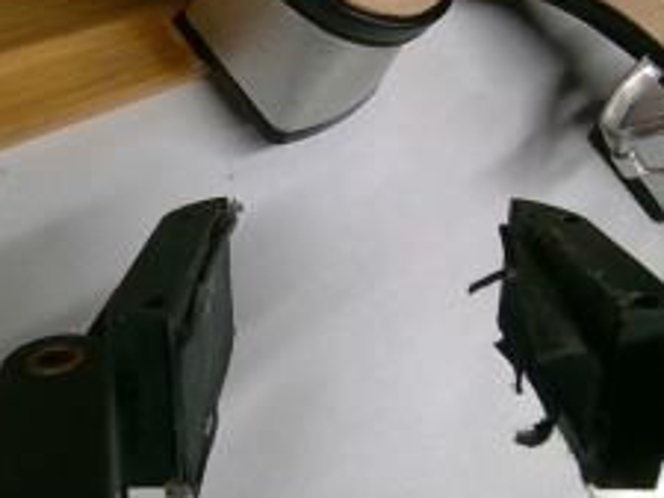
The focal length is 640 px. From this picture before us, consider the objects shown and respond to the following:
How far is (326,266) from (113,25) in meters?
0.09

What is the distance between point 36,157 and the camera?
160 mm

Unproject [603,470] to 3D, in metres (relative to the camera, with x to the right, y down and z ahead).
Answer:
(0.032, 0.026, 0.079)

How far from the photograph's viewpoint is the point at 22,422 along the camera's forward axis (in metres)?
0.06

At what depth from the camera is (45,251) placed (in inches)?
6.05

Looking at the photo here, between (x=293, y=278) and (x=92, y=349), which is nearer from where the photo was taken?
(x=92, y=349)

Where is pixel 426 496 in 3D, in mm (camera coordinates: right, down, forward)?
(26, 68, 180)

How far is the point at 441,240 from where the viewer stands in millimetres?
215

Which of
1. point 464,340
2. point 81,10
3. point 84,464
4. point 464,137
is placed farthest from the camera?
point 464,137

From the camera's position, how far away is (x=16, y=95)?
0.505 feet

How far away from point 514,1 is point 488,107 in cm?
7.0

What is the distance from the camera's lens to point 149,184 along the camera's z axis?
172mm

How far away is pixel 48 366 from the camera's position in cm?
6.9

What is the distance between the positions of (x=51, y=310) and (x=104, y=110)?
0.186 ft

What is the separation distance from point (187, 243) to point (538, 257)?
0.05 m

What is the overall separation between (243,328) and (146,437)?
9.7 centimetres

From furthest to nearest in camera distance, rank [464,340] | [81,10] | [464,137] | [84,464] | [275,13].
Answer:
1. [464,137]
2. [464,340]
3. [81,10]
4. [275,13]
5. [84,464]

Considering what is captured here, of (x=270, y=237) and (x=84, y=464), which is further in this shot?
(x=270, y=237)

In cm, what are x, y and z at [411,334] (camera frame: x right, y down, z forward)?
(2.4, 2.6, 19.7)

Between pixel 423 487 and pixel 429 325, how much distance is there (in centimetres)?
4.7

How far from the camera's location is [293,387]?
17.3 centimetres

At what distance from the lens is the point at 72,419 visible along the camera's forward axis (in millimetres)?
61

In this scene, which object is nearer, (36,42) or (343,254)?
(36,42)
